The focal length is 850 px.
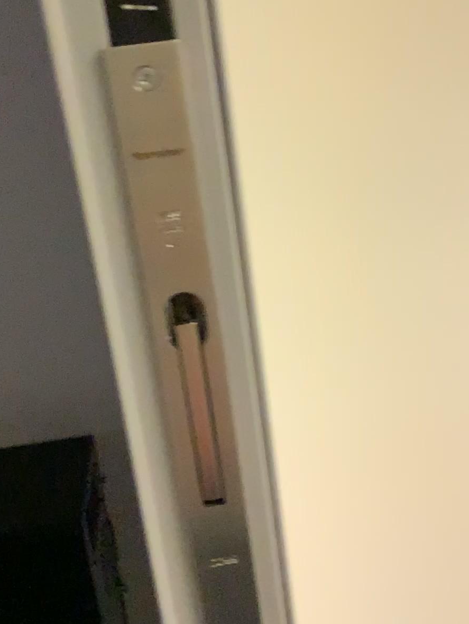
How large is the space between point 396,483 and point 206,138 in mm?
1172

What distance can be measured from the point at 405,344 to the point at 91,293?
490 mm

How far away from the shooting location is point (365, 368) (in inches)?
52.7

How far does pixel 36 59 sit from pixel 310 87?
368mm

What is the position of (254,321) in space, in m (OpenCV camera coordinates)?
(0.01, 0.00, 0.45)

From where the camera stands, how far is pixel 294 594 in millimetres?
1467

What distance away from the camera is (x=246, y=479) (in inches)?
16.4

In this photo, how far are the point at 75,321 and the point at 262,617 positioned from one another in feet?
2.81

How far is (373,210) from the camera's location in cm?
123

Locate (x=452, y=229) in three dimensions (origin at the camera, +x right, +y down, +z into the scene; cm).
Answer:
(33, -12, 125)

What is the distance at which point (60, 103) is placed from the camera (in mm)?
750

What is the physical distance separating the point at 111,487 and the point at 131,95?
1061 millimetres

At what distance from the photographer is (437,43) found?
1.13 metres

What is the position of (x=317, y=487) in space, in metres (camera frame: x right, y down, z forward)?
(0.14, 0.29, 1.42)

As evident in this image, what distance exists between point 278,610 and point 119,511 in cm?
91

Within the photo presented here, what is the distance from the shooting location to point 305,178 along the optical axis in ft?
3.94

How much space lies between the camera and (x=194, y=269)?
0.37 meters

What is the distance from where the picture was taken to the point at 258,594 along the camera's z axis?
437mm
